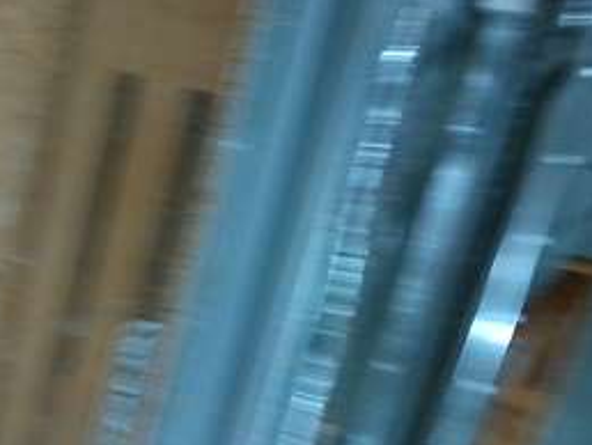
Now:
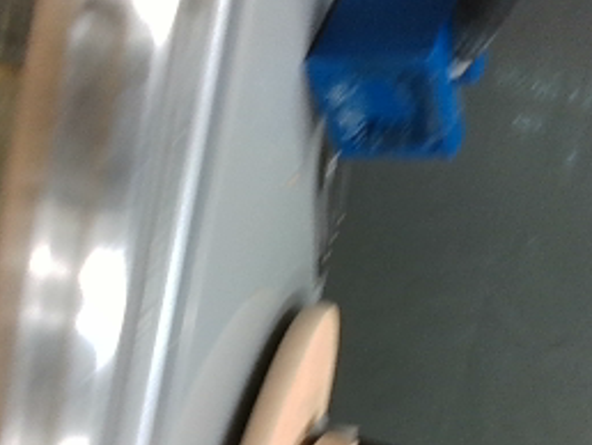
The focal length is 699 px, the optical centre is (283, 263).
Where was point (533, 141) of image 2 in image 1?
out of view
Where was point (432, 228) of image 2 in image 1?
out of view
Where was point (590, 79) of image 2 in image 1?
out of view
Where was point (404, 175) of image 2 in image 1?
out of view
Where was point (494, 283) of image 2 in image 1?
out of view
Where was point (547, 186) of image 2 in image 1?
out of view
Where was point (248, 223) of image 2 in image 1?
out of view
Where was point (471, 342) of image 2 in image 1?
out of view
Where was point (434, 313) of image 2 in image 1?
out of view
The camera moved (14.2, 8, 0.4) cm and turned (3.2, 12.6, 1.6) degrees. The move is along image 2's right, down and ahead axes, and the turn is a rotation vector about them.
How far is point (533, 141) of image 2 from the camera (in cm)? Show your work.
Match in image 1: out of view, so can't triangulate
Depth by eye ≈ 45.5 cm
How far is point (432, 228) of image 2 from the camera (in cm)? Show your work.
Match in image 1: out of view, so can't triangulate
Depth by eye ≈ 47.1 cm
